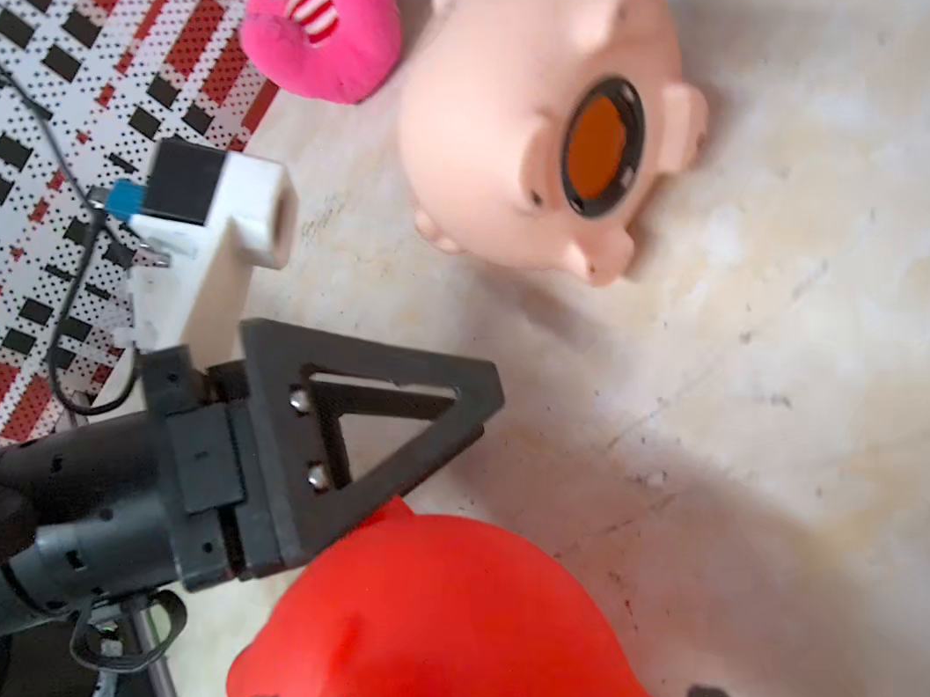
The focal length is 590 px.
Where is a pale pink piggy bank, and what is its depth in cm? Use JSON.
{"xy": [550, 104], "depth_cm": 19.1}
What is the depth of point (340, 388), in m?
0.196
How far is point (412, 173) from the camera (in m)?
0.228
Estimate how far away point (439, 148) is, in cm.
21.0
